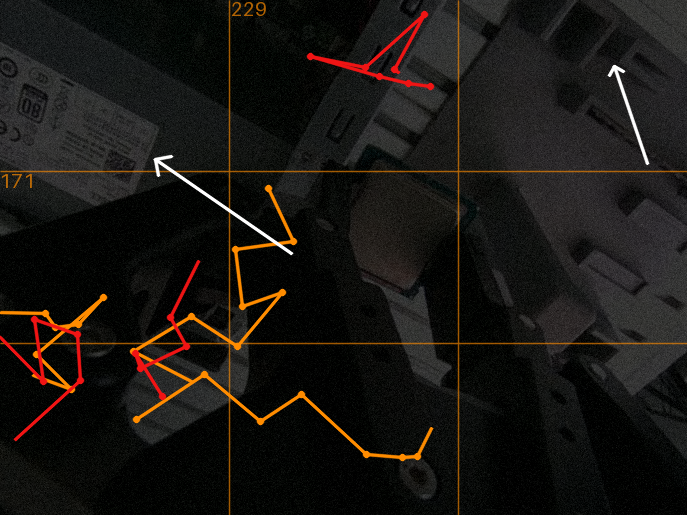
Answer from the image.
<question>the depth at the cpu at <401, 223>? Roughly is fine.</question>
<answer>6 inches</answer>
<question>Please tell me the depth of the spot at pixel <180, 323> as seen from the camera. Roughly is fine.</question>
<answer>4 inches</answer>
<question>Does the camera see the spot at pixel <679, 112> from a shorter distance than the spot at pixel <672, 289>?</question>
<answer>Yes</answer>
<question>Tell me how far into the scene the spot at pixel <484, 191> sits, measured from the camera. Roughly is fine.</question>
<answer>14 inches</answer>
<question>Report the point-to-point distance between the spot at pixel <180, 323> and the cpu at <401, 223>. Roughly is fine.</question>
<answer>3 inches</answer>
